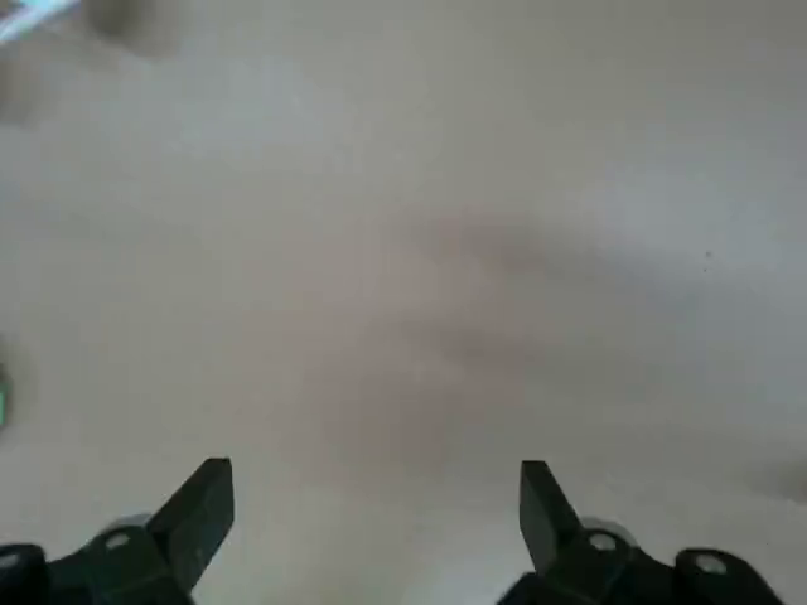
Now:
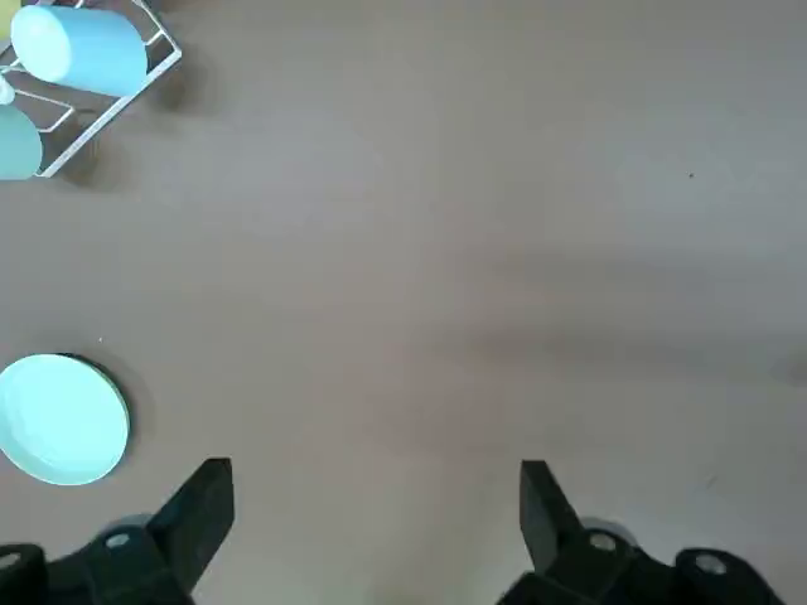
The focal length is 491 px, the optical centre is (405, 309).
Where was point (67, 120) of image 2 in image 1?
out of view
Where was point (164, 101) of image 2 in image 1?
[98, 23]
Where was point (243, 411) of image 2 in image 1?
[146, 410]
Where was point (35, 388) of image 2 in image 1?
out of view
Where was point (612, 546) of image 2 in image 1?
on the gripper
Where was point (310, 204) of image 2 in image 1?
[264, 190]
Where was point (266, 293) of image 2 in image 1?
[194, 282]
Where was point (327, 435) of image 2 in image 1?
[239, 452]
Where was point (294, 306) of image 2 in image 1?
[224, 304]
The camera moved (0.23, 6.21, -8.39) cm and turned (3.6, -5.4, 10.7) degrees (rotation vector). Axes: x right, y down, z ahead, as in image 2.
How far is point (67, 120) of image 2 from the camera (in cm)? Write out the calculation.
Match in image 1: out of view, so can't triangulate
Depth ≈ 58.8 cm
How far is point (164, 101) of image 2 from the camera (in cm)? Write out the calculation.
Match in image 1: (98, 23)
Lens distortion: small
Without the rotation = (98, 23) rotated by (-3.6, 5.4, -10.7) degrees = (126, 129)
Parallax in x = 126 - 164 = -38 px
Pixels from centre = 126 - 405 = -279 px
Depth = (focal length * move right - pixels from centre * move ahead) / parallax = (491 * 0.23 - (-279) * (-8.39)) / (-38) = (112.93 - 2340.81) / (-38) = -2227.88 / (-38) = 58.6 cm
